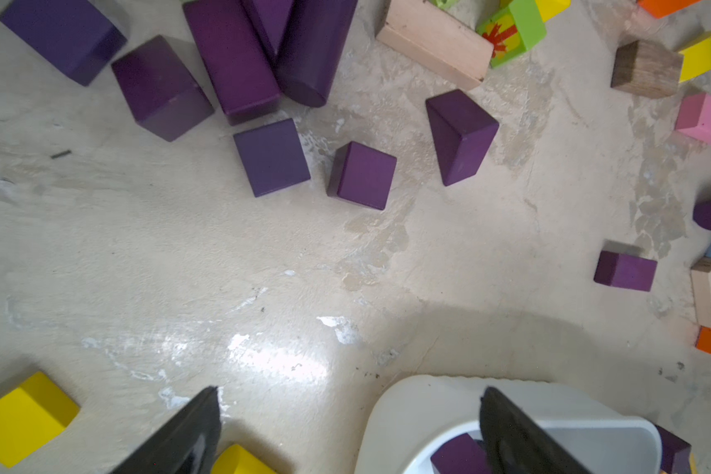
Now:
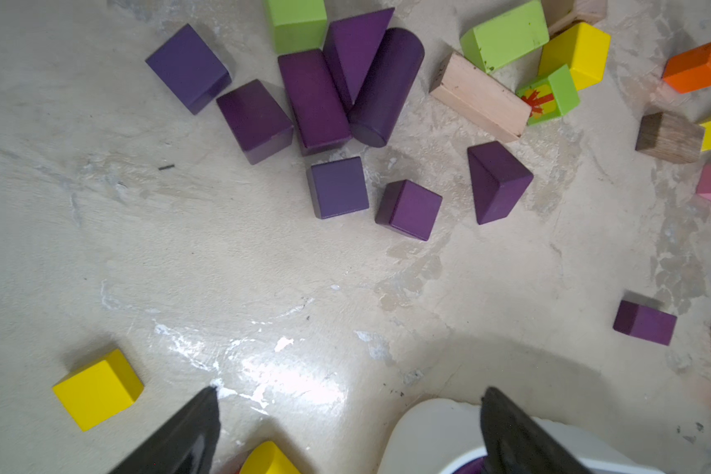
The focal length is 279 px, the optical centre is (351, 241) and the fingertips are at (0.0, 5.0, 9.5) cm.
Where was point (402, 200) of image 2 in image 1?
[349, 166]
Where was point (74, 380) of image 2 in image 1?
out of view
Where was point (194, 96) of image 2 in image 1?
[73, 61]
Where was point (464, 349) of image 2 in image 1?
[440, 321]
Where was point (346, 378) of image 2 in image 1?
[314, 368]
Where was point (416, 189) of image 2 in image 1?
[364, 152]
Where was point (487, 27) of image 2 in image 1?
out of view
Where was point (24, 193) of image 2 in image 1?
out of view
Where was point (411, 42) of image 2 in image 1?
out of view
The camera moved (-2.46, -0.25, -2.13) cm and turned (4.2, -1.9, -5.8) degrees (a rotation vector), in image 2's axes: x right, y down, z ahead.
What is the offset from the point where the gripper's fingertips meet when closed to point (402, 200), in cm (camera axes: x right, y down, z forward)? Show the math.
In image 1: (349, 166)
Lens distortion: small
With the camera's turn undone = (349, 166) rotated by (-4.2, 1.9, 5.8) degrees = (365, 188)
Parallax in x = 365 − 402 = -37 px
Pixels from centre = 365 − 351 = 14 px
Depth = (focal length × move right − pixels from centre × move ahead) / parallax = (279 × (-2.46) − 14 × (-2.13)) / (-37) = (-686.34 − (-29.82)) / (-37) = -656.52 / (-37) = 17.7 cm
Right of the camera = (x − centre x) × depth / focal length = (402 − 351) × 17.7 / 279 = 3.2 cm
Down from the camera = (y − centre y) × depth / focal length = (200 − 241) × 17.7 / 279 = -2.6 cm
Offset = (right, down, depth) − fingertips = (3.2, -2.6, 17.7) − (0.0, 5.0, 9.5) = (3.2, -7.6, 8.2) cm
Between the fingers? no
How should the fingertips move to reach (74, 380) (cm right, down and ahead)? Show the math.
In image 1: out of view, so can't triangulate
Estimated depth ≈ 15.4 cm
Right of the camera ≈ -15.3 cm
Down from the camera ≈ 7.2 cm
Offset = (right, down, depth) − fingertips = (-15.3, 7.2, 15.4) − (0.0, 5.0, 9.5) = (-15.3, 2.2, 5.9) cm
Between the fingers? no
